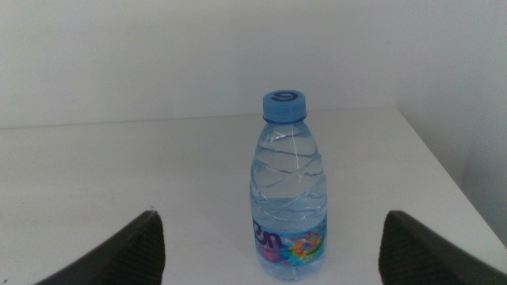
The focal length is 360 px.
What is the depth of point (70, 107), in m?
0.66
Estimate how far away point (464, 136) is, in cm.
65.9
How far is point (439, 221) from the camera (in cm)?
37.7
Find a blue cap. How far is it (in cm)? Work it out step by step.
Pixel: (283, 103)
Opposite edges: (263, 107), (305, 107)
Size in the image = 305 - 263 = 42 px
Physical size ≈ 2.9 cm
Depth = focal length × physical size / size in the image = 360 × 2.9 / 42 = 24.9 cm
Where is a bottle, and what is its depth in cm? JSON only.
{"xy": [287, 182], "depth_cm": 26.8}
